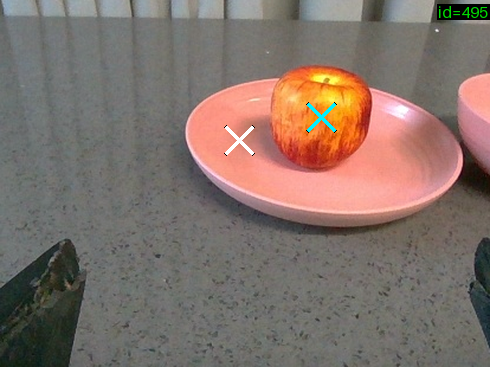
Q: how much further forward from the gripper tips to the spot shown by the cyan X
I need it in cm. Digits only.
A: 19.4
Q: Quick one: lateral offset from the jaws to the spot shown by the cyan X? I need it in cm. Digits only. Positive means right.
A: 5.3
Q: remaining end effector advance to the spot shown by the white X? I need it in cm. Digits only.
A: 24.5
